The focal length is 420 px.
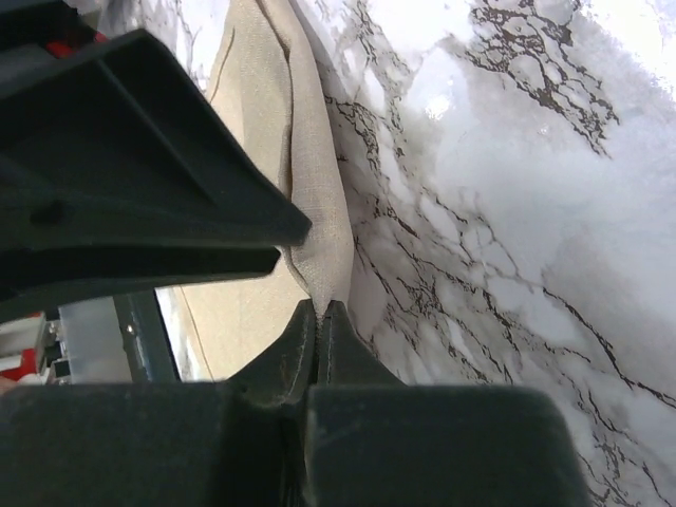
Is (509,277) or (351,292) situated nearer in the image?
(509,277)

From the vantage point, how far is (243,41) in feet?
0.758

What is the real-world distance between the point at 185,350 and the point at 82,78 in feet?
1.010

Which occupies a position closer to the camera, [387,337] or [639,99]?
[639,99]

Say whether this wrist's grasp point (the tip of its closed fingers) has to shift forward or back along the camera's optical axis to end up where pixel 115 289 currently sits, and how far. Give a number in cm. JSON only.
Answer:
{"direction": "back", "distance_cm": 1.9}

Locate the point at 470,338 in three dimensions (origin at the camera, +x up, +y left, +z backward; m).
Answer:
(-0.032, -0.050, -0.161)

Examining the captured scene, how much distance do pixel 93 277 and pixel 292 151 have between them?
105 millimetres

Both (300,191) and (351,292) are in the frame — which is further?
(351,292)

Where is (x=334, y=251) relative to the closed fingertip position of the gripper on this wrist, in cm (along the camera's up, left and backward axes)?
(2.1, -0.4, -1.0)

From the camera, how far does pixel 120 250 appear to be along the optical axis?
12.9 cm

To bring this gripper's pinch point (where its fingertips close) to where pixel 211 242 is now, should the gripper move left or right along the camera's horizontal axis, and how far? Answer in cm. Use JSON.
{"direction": "left", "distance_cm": 3.3}

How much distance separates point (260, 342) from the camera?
0.883 ft

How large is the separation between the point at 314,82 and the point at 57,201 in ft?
0.454

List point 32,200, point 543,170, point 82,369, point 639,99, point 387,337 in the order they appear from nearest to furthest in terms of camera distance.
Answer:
point 32,200, point 639,99, point 543,170, point 387,337, point 82,369

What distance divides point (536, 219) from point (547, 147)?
24mm

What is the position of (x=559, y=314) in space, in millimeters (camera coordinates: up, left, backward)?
(-19, -72, -136)

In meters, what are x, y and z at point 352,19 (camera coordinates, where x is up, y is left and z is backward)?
(0.110, -0.005, -0.192)

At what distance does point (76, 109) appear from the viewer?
0.352ft

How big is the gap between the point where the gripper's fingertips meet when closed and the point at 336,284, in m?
0.011

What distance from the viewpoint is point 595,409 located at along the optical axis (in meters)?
0.130

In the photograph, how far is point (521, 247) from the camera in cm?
14.3

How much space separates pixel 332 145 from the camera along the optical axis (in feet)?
0.623

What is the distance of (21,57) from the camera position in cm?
10.6

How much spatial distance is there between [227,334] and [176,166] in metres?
0.211

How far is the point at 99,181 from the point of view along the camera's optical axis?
10.3 centimetres

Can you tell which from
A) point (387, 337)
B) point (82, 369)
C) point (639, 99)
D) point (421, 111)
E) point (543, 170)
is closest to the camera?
point (639, 99)
